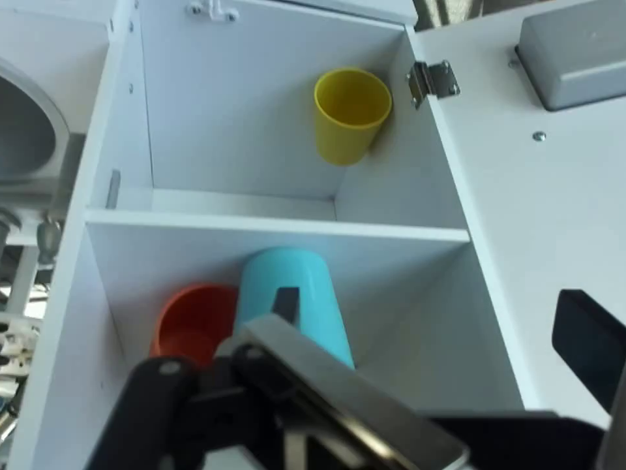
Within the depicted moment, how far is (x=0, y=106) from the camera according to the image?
42.4 centimetres

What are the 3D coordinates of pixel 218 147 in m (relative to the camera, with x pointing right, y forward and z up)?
(-0.110, 0.569, 0.102)

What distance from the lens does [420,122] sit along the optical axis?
1.264 ft

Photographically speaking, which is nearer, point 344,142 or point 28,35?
point 28,35

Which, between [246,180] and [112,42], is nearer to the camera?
[112,42]

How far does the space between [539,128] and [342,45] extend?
206mm

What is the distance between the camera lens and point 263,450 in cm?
10.9

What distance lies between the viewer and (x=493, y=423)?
3.53 inches

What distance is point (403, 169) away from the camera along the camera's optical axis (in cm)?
41.7

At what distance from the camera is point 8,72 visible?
0.385 meters

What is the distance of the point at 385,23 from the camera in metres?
0.441

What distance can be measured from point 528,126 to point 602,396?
0.883 ft

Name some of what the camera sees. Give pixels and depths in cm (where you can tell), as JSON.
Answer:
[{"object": "red cup", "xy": [193, 326]}, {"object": "blue cup", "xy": [304, 288]}, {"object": "grey box", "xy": [595, 52], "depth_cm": 34.7}]

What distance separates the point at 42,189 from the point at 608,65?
517 millimetres

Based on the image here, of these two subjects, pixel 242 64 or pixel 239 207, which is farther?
pixel 239 207

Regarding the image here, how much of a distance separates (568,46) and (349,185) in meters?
0.277

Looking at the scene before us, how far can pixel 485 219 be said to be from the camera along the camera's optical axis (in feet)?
1.041

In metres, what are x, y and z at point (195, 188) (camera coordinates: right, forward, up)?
(-0.149, 0.622, 0.059)
